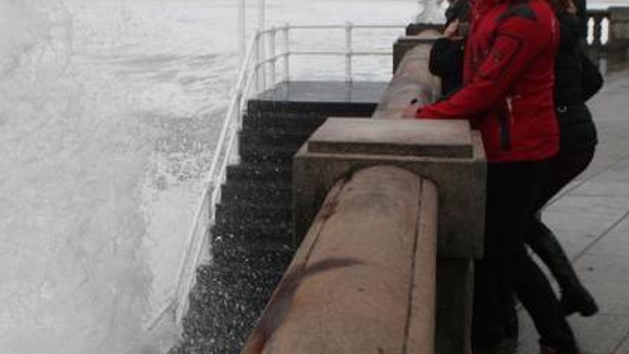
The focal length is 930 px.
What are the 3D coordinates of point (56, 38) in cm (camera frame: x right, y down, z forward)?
(-261, -141, 913)

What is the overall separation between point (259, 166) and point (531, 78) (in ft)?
30.6

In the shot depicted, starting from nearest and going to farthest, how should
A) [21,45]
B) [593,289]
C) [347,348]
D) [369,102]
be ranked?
[347,348] → [593,289] → [21,45] → [369,102]

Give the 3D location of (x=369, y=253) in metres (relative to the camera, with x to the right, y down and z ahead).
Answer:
(0.11, 0.16, 2.02)

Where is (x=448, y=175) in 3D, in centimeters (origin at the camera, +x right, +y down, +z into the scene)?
(38, -1, 277)

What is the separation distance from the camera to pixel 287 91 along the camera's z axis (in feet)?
45.7

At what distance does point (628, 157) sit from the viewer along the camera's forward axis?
10.00 m

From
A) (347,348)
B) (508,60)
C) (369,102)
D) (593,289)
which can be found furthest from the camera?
(369,102)

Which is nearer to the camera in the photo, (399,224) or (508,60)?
(399,224)

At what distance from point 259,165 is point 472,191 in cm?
993

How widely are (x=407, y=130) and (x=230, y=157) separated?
9721 millimetres

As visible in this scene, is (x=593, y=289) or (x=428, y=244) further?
(x=593, y=289)

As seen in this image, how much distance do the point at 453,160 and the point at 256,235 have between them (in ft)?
31.9

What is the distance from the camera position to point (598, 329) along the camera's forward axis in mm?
4687

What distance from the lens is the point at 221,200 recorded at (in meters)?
12.5

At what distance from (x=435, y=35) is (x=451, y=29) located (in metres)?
1.42

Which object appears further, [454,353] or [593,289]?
[593,289]

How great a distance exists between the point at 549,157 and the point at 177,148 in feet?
132

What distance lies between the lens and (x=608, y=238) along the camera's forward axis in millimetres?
6537

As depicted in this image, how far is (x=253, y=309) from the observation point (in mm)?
12091

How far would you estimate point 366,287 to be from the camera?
1.84m

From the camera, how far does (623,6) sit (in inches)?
930

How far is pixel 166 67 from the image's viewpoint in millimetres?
75258
